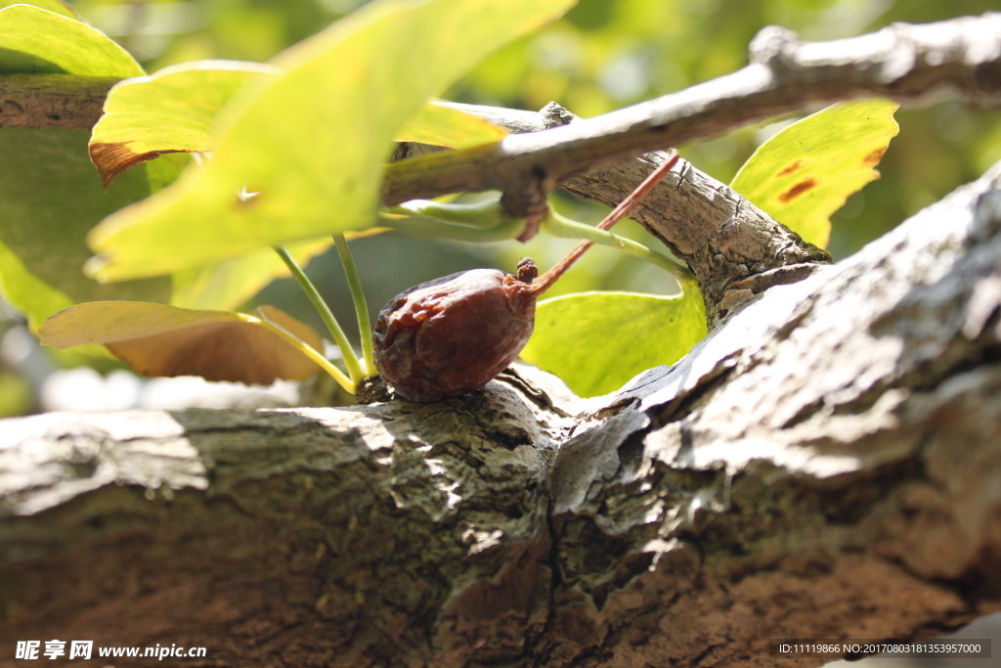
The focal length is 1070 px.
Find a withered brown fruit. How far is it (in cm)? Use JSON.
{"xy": [471, 321], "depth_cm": 14.6}
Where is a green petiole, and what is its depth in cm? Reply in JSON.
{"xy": [511, 228], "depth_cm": 12.6}
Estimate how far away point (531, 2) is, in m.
0.116
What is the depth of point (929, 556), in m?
0.117
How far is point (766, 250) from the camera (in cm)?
16.3
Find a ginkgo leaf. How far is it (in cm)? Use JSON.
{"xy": [200, 102], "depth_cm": 13.2}
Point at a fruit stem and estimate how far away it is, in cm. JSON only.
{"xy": [606, 223], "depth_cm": 15.2}
